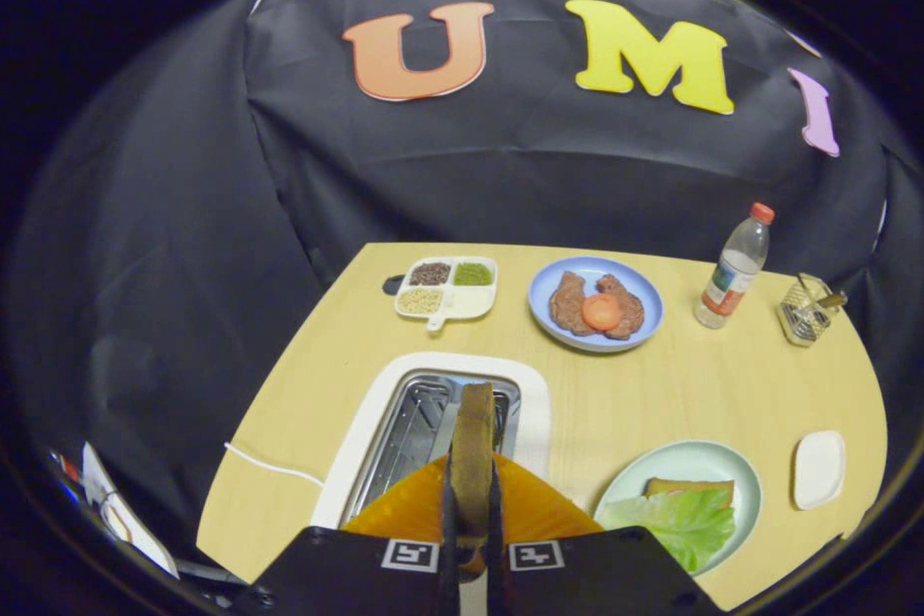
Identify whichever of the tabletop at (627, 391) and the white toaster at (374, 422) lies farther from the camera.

The tabletop.

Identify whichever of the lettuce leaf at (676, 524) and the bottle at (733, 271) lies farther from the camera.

The bottle.

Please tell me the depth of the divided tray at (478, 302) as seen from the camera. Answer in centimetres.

47.1 cm.

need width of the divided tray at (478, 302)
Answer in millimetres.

156 mm.

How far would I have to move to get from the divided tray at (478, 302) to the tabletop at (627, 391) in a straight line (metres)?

0.253 m.

